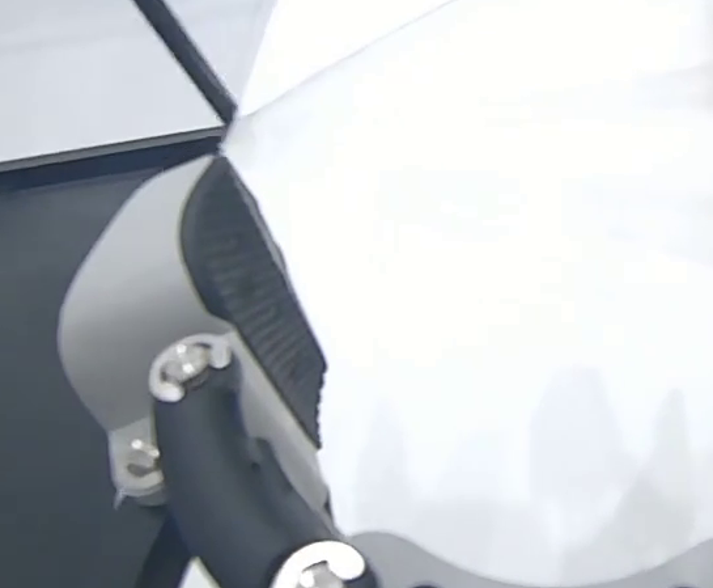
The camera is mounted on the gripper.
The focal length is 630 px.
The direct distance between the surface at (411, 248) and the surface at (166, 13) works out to 0.441 metres.
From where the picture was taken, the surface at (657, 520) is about 0.223 metres away.
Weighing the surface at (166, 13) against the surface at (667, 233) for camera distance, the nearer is the surface at (667, 233).
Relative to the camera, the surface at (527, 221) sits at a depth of 0.301 metres.
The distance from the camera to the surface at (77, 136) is 1.512 metres.
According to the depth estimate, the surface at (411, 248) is 0.316 metres from the camera.
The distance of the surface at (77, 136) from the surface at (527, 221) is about 1.419 metres.
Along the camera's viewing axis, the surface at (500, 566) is 0.238 metres out.
